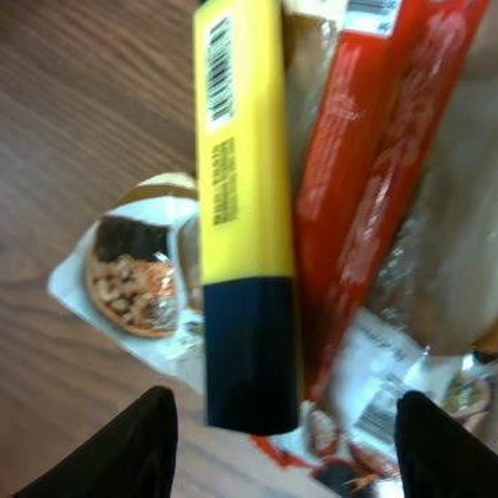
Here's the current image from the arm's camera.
Wrist camera view: which way, up or down, to aim the gripper at the long red packet at (443, 61)? up
In which lateral direction, left or right, does the long red packet at (443, 61) sit relative to the gripper? right
How far forward is the long red packet at (443, 61), measured from the fingertips along where the gripper points, in m? 0.022
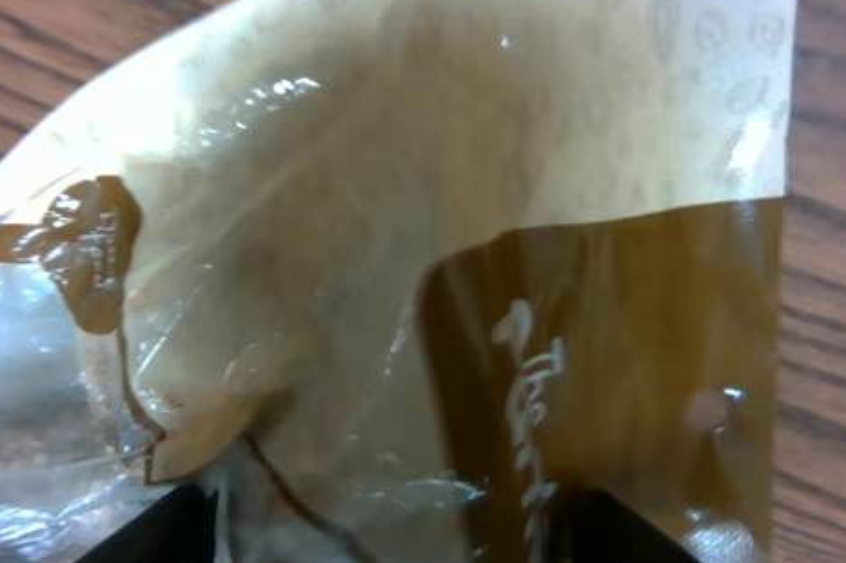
Wrist camera view: which way, up or down, to aim the gripper at the wrapper? up
How far forward is the wrapper, measured from the fingertips along where the gripper points, in m? 0.015
